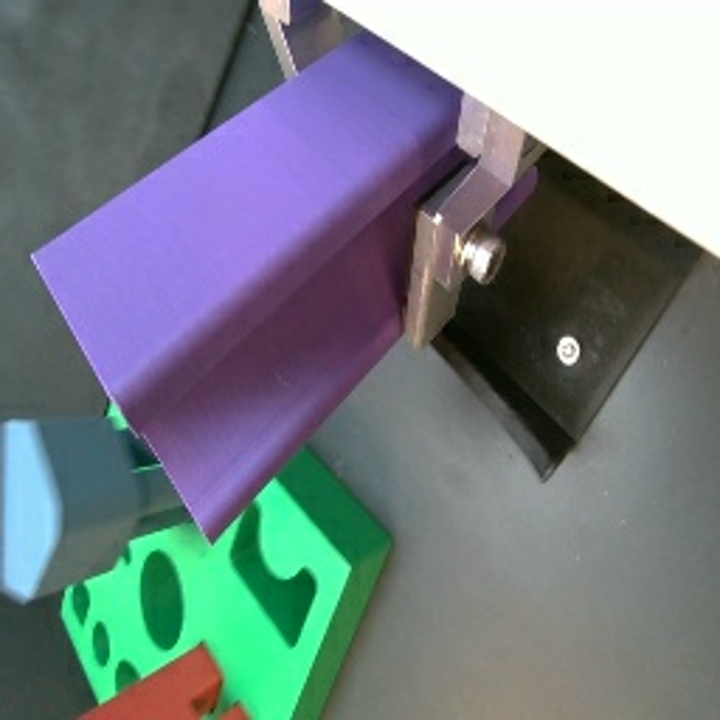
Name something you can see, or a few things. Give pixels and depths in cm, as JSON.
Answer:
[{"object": "arch", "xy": [268, 277], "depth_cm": 9.2}]

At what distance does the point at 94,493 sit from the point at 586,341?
240mm

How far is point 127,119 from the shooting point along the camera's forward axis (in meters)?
0.352

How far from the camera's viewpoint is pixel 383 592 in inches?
10.72

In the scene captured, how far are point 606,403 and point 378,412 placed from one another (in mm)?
125

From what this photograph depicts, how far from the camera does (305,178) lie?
10.3 cm

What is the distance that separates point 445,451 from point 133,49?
324mm

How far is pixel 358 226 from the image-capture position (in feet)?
0.347

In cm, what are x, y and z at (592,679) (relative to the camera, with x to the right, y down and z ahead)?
(11.6, 11.5, 21.0)

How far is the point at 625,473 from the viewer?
20.4 cm

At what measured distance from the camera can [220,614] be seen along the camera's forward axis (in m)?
0.279

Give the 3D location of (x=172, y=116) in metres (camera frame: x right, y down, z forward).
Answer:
(-0.146, -0.151, 0.357)

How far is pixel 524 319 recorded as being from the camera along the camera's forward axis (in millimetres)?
224

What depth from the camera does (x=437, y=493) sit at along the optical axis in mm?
255

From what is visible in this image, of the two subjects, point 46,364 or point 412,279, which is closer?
point 412,279

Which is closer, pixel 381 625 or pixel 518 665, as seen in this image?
pixel 518 665

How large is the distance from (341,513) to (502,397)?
0.397 ft
